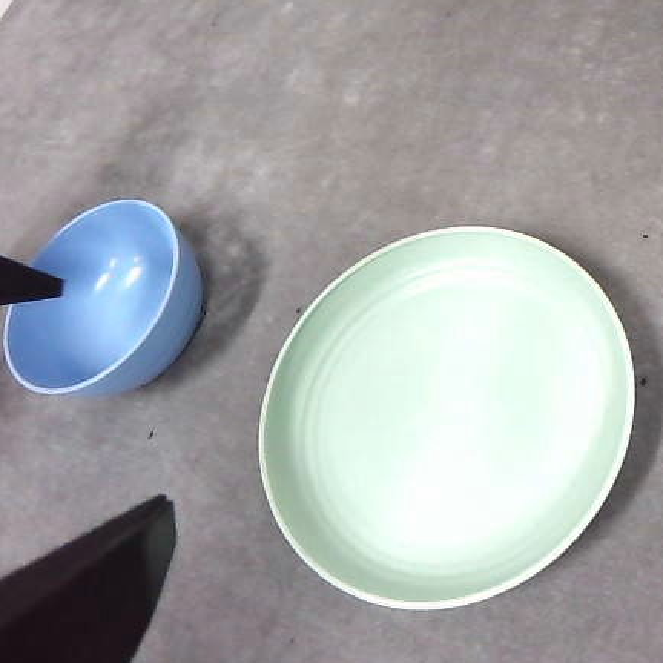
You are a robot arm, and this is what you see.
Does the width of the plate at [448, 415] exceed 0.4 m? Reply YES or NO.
NO.
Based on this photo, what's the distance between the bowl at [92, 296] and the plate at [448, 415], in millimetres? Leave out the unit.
284
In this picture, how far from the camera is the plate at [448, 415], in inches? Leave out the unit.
14
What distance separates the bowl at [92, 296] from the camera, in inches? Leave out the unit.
19
